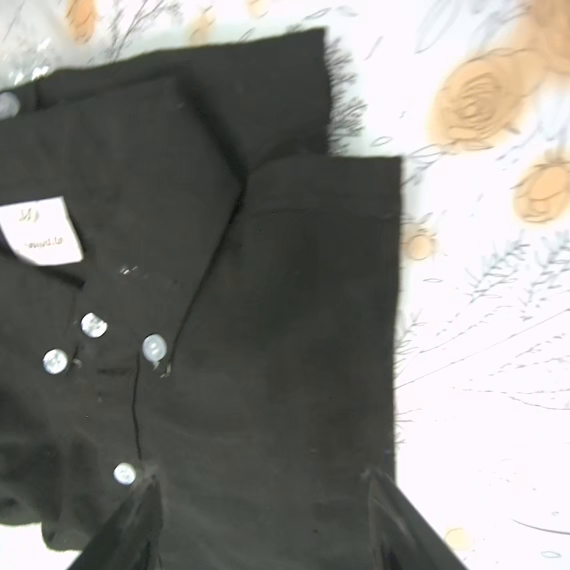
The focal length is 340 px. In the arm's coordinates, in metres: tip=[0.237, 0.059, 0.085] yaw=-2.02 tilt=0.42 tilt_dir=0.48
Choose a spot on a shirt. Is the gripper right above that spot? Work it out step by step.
Shirt: at (139, 312)
Going straight down, the gripper lands at: (305, 397)
Gap right in the picture ~ -0.076 m
Gap up in the picture ~ 0.032 m
Picture right, in the arm's axes = (cos(yaw), sin(yaw)) = (cos(-2.02), sin(-2.02)) = (-0.434, -0.901)
Picture up, in the arm's axes = (-sin(yaw), cos(yaw)) = (0.901, -0.434)
Move = gap right * picture right + gap up * picture up = -0.076 * (-0.434, -0.901) + 0.032 * (0.901, -0.434) = (0.062, 0.055) m
Goal = tip + move = (0.237, 0.059) + (0.062, 0.055) = (0.299, 0.114) m
Distance to move = sqrt(0.062**2 + 0.055**2) = 0.083 m
Lined up (within 0.02 m)? 0.083 >= 0.02, so no
